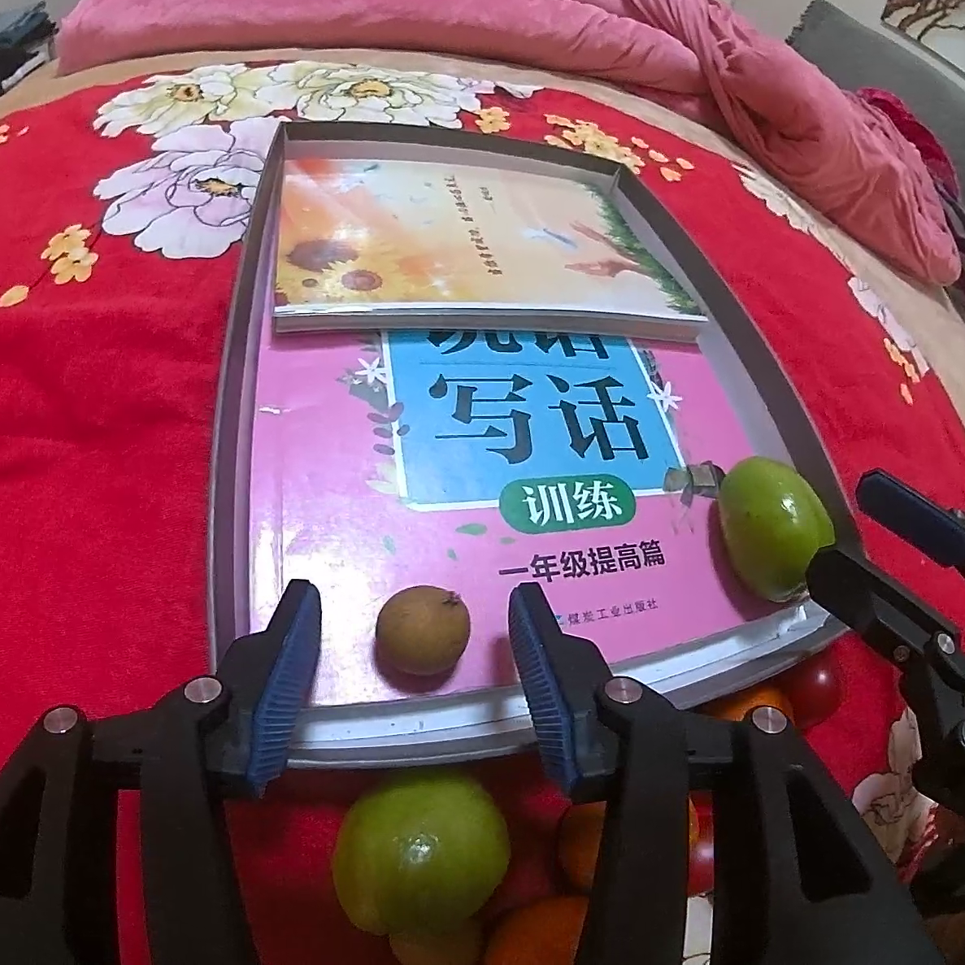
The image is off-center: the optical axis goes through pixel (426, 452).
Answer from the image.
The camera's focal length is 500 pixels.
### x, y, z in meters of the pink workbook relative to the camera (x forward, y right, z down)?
(0.148, -0.022, 0.018)

